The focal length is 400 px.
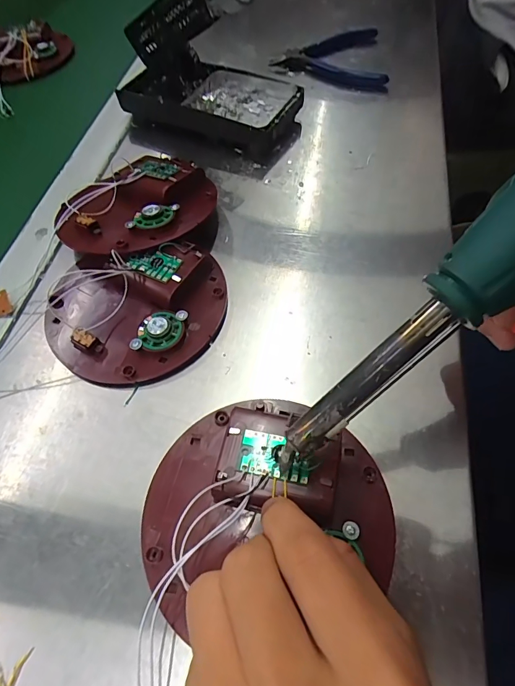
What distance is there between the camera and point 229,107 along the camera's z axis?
15.29 inches

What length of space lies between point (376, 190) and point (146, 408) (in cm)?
26.2

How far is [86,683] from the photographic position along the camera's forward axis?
0.176 m

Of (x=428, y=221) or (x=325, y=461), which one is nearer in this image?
(x=325, y=461)

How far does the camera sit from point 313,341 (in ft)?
0.840

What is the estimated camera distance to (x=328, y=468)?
19.5 cm

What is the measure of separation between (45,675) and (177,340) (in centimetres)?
17.2

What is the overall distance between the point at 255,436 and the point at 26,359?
165mm

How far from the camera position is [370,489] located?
7.95 inches

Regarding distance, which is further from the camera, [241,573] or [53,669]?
[53,669]

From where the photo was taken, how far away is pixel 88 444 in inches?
9.14

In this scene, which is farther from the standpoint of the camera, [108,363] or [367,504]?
[108,363]

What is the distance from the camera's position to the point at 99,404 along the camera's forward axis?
0.243m

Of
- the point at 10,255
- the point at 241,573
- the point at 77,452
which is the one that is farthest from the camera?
the point at 10,255

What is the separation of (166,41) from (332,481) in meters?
0.397

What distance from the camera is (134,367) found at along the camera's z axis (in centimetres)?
24.8

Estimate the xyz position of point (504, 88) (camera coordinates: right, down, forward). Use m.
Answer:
(0.394, -0.407, 0.644)

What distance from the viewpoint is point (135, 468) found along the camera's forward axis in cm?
22.5

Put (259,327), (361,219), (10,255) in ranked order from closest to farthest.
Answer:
(259,327) → (10,255) → (361,219)

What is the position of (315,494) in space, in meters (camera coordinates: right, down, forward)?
(0.027, 0.070, 0.187)

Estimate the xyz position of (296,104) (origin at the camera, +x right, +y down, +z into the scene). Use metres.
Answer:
(0.037, -0.223, 0.376)

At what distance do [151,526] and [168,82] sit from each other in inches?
15.31

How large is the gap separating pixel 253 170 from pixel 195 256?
0.432 feet
